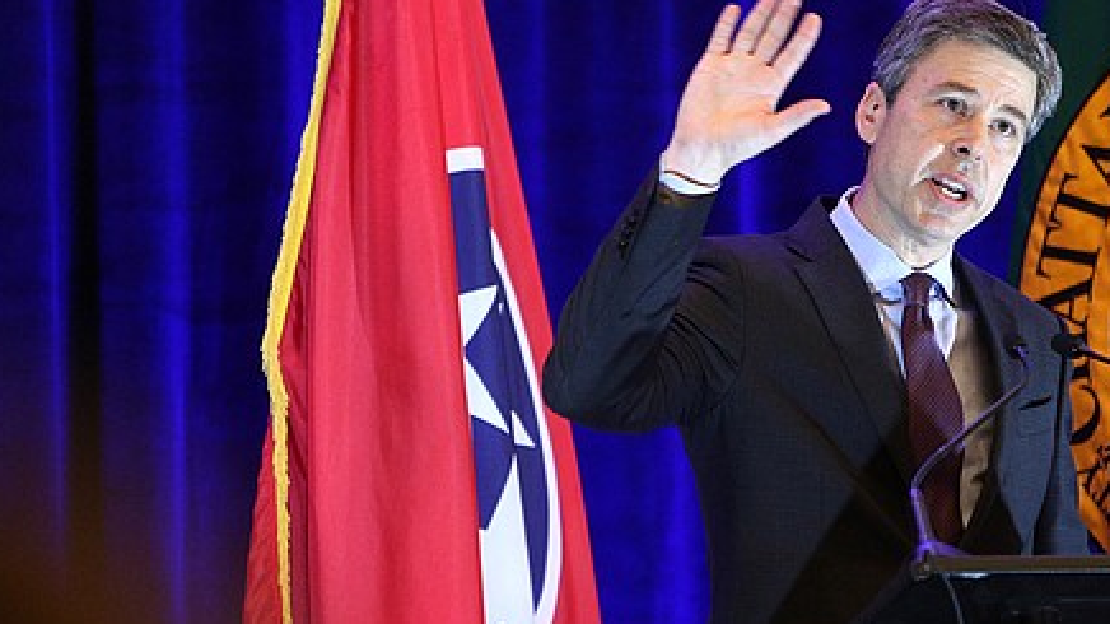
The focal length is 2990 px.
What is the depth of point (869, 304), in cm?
322.3
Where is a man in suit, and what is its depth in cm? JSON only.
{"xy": [841, 357], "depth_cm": 317.9}
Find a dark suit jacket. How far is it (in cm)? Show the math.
Pixel: (798, 416)
Endpoints: (579, 283), (1073, 553)
Size in pixels = √((1073 - 579)² + (553 - 283)²) = 563 px
Physical size ≈ 59.2 cm
Depth = focal length × physical size / size in pixels = 2990 × 59.2 / 563 = 314.4 cm
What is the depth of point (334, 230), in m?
3.641
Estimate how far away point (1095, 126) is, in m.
4.100
